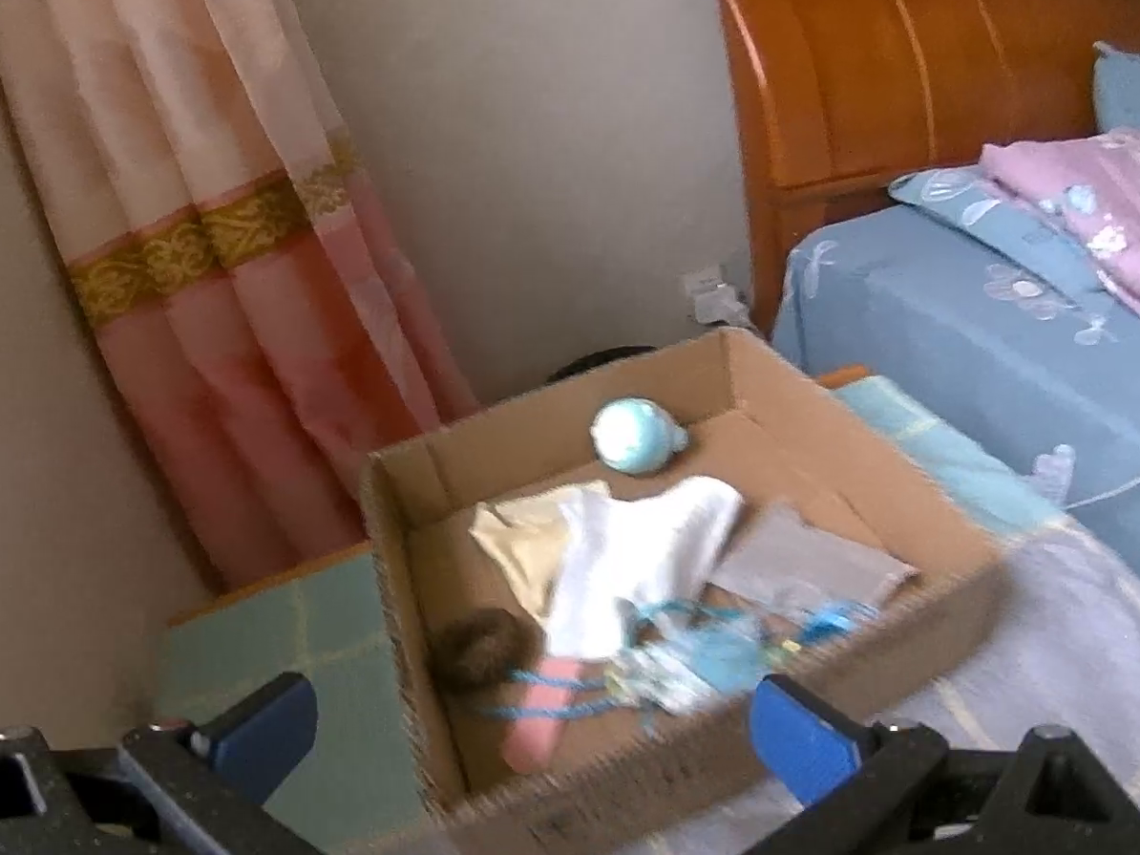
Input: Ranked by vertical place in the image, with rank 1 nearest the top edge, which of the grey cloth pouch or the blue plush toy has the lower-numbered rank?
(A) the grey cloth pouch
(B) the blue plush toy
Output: (B)
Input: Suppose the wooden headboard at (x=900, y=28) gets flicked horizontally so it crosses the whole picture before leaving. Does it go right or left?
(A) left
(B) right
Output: (A)
